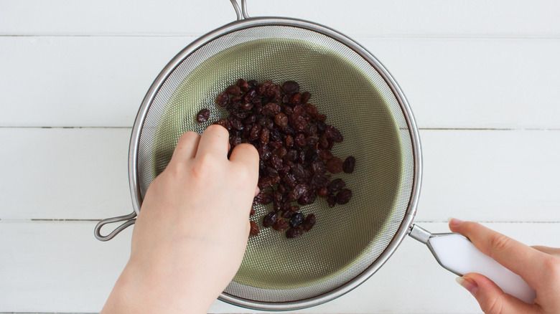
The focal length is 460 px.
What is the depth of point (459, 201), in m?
0.397
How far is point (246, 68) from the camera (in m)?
0.350
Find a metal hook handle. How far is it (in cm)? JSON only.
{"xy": [117, 229], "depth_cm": 30.7}
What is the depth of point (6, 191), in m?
0.403
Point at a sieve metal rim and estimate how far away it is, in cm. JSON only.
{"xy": [363, 55], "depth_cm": 31.6}
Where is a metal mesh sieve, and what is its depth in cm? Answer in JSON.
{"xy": [342, 107], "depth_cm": 35.5}
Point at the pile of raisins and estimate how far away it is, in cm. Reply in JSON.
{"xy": [286, 150], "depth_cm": 35.3}
